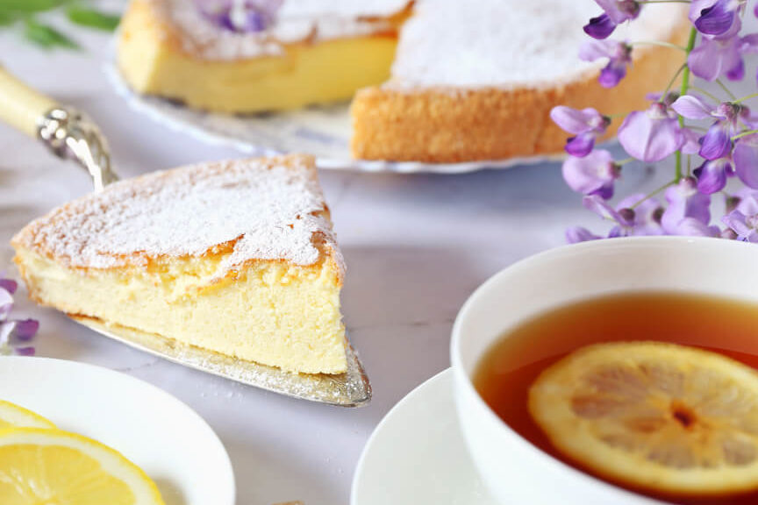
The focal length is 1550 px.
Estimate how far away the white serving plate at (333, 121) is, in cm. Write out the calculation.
Edge pixels: (105, 61), (561, 159)
True size ≈ 20.5 cm
Apparent size = √((561 - 105)² + (159 - 61)²) = 466 px
Distance from the camera = focal length × true size / apparent size = 1550 × 20.5 / 466 = 68.2 cm
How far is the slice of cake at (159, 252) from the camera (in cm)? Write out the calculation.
Edge pixels: (18, 270), (344, 264)
True size ≈ 11.1 cm
Apparent size = √((344 - 18)² + (270 - 264)²) = 326 px
Distance from the camera = focal length × true size / apparent size = 1550 × 11.1 / 326 = 52.8 cm
